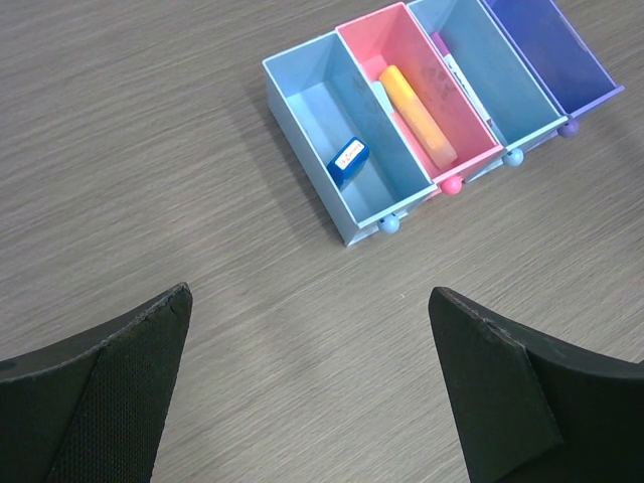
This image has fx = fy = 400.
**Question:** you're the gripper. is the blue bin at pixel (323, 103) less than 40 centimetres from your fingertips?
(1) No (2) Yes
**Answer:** 2

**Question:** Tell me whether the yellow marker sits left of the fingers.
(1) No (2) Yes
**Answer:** 1

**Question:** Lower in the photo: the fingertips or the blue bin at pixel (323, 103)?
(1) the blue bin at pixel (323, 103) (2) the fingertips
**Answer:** 2

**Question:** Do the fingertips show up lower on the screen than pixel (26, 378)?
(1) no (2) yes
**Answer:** 1

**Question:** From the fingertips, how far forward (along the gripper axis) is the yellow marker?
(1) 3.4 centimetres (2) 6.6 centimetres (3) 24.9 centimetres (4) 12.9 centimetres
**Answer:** 3

